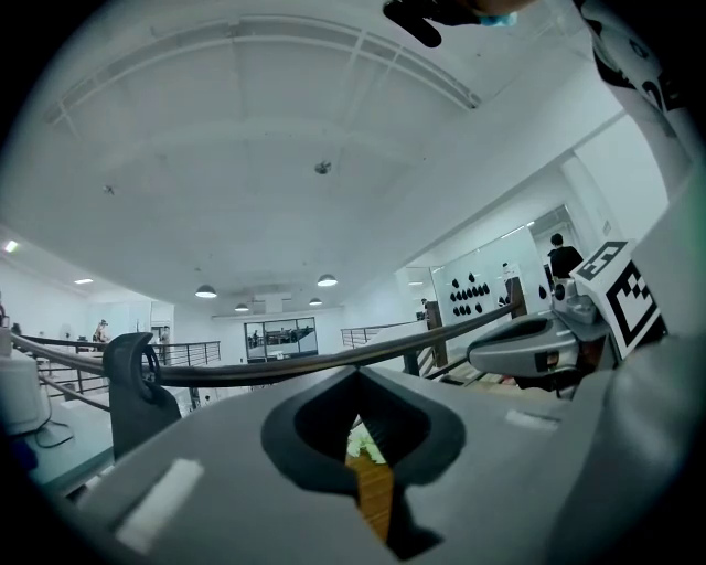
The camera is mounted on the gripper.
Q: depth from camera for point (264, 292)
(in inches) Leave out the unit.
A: 215.0
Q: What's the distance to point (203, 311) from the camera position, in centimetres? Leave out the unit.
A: 434.5
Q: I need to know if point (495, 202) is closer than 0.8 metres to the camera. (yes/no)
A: no
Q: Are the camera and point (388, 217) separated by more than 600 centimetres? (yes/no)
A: no
